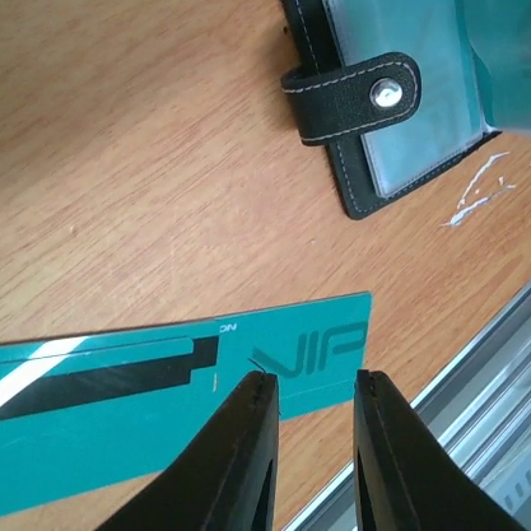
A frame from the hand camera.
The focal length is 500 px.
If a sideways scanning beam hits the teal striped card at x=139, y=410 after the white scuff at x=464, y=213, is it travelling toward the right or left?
Left
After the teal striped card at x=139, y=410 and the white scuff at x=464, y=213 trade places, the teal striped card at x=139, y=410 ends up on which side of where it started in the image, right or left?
Right
